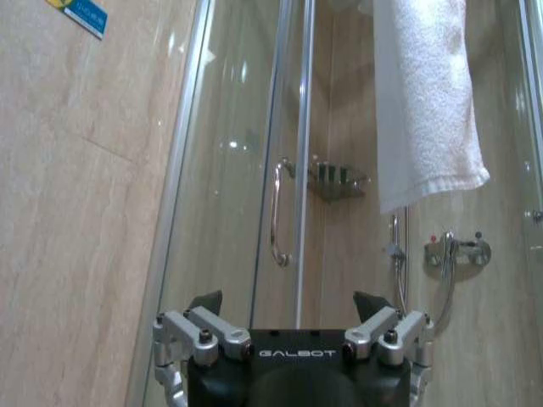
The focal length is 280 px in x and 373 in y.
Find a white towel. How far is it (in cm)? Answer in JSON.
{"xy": [428, 153], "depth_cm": 33.6}
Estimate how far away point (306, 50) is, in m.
0.602
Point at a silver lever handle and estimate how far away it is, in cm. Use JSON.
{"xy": [282, 258], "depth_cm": 51.8}
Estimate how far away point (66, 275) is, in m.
0.640
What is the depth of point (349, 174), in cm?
139.2
